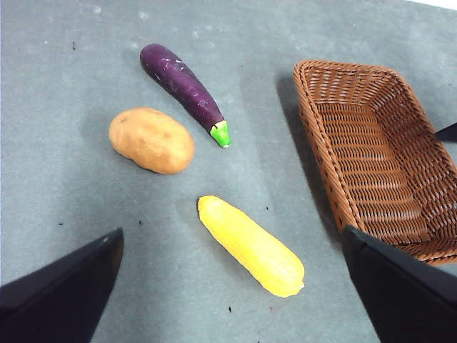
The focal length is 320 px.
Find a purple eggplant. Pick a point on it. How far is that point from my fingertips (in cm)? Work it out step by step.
Where the fingertips would meet: at (233, 237), depth ≈ 13.3 cm
Purple eggplant: at (162, 64), depth ≈ 40.7 cm
Forward = object depth - fingertip depth = 40.7 - 13.3 = 27.4 cm
Right of the fingertips ≈ -8.9 cm
Down from the fingertips ≈ -16.1 cm
Straight-line distance = √(forward² + right² + down²) = √(27.4² + (-8.9)² + (-16.1)²) = 33.0 cm
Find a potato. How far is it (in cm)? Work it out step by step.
Pixel: (146, 136)
Opposite edges: (116, 117), (188, 162)
Span in pixels = √((188 - 116)² + (162 - 117)²) = 85 px
Real span ≈ 9.0 cm
Distance = focal length · real span / span in pixels = 320 · 9.0 / 85 = 33.9 cm
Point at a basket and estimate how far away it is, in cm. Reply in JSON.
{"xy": [389, 174], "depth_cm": 46.1}
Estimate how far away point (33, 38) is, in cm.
41.6
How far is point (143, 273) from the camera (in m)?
0.312
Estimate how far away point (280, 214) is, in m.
0.388
